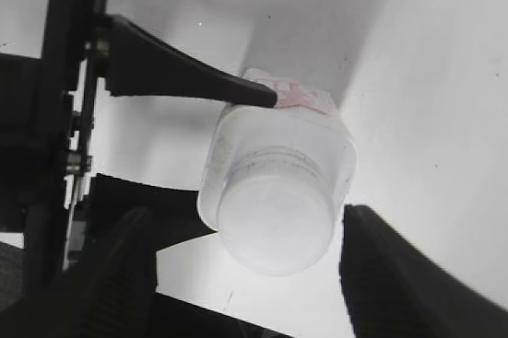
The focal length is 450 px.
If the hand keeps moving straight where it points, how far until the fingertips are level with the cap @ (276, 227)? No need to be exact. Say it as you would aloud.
Two centimetres
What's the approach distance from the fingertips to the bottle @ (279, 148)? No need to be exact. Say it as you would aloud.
Five centimetres
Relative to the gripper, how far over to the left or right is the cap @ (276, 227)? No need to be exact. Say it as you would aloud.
One centimetre to the right
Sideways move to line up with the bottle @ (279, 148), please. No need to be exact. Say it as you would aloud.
One centimetre to the right
